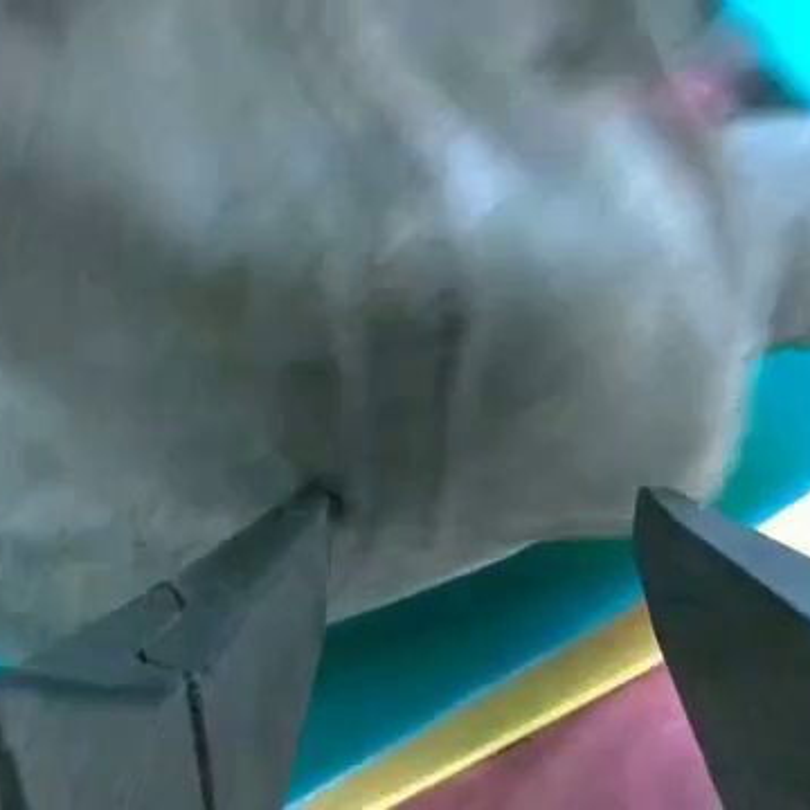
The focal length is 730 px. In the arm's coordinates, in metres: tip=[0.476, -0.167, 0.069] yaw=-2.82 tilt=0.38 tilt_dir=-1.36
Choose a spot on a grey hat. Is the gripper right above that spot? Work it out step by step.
Grey hat: pixel (388, 268)
Going straight down, the gripper lands at: (496, 525)
Error right in the image: about -0.016 m
Error up in the image: about 0.036 m
Image right, in the arm's axes = (cos(yaw), sin(yaw)) = (cos(-2.82), sin(-2.82)) = (-0.949, -0.316)
Image up, in the arm's axes = (-sin(yaw), cos(yaw)) = (0.316, -0.949)
Move = error right * image right + error up * image up = -0.016 * (-0.949, -0.316) + 0.036 * (0.316, -0.949) = (0.027, -0.029) m
Target = tip + move = (0.476, -0.167) + (0.027, -0.029) = (0.503, -0.196) m
Length of the move = sqrt(0.027^2 + (-0.029)^2) = 0.040 m
Lined up (within 0.02 m)? 0.040 >= 0.02, so no
